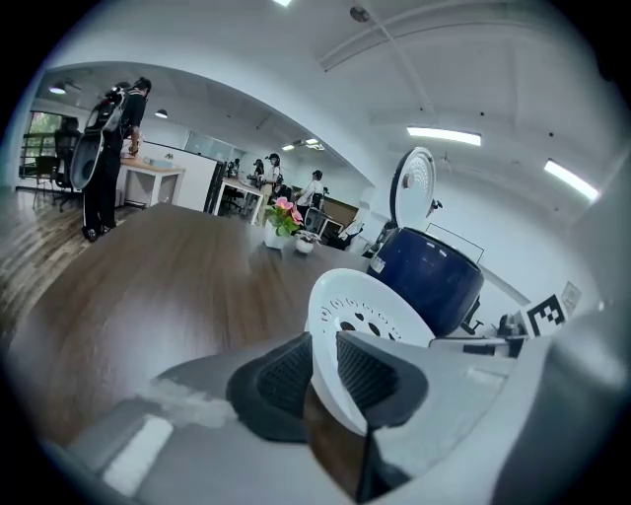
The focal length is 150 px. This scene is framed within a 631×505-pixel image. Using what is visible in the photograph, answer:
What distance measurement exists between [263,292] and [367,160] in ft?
12.84

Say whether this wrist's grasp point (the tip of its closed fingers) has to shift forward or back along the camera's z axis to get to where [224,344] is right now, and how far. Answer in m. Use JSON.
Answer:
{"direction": "forward", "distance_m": 0.029}

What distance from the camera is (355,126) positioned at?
8.268 ft

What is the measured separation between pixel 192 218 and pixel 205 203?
2.27 meters

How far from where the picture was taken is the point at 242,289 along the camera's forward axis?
234 mm

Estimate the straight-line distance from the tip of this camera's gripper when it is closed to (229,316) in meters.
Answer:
0.15

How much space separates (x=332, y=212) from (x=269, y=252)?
4724 mm

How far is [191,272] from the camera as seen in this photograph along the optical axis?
203mm

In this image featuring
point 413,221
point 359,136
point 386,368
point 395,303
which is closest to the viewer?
point 386,368

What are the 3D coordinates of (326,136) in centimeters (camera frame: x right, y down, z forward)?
(12.5, -233.5, 240.0)

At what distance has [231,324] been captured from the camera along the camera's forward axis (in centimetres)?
16.6

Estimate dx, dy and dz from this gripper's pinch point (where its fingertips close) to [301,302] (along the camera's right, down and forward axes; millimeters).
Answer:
(-45, 32, 169)

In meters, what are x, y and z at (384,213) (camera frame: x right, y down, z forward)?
(1.634, -1.143, 3.576)

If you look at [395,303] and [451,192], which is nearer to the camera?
[395,303]

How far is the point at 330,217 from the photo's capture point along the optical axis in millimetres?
4764

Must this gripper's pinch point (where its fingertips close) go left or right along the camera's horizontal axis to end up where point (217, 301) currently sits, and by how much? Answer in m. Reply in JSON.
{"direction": "left", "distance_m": 0.156}

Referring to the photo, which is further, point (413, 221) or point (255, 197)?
point (255, 197)

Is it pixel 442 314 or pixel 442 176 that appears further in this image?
pixel 442 176

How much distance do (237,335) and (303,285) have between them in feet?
0.62

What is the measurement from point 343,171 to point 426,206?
4.96 metres

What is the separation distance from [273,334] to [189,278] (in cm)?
16.0

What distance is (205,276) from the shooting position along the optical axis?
214 mm

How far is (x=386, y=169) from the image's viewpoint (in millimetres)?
3508

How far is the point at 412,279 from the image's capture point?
10.35 inches

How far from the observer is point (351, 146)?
273.8 centimetres

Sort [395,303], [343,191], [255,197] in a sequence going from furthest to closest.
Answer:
1. [343,191]
2. [255,197]
3. [395,303]

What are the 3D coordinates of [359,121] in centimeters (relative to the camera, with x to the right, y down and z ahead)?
(83.7, -292.9, 248.9)
